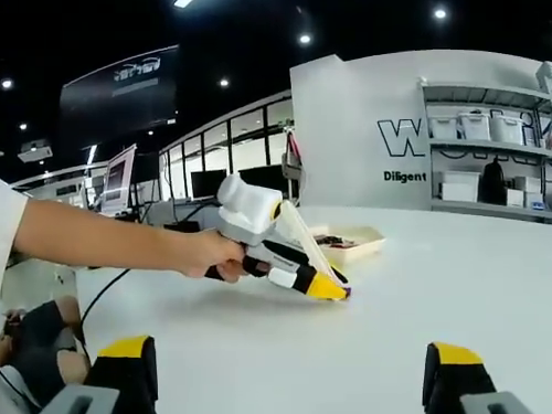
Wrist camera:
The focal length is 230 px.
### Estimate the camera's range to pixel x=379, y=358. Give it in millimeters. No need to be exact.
160mm.

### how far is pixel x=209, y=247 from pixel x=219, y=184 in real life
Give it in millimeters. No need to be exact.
2860mm.

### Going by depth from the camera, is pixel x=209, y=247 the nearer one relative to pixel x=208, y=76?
Yes.

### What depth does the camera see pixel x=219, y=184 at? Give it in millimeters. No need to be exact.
3036mm.

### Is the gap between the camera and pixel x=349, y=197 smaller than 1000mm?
No.

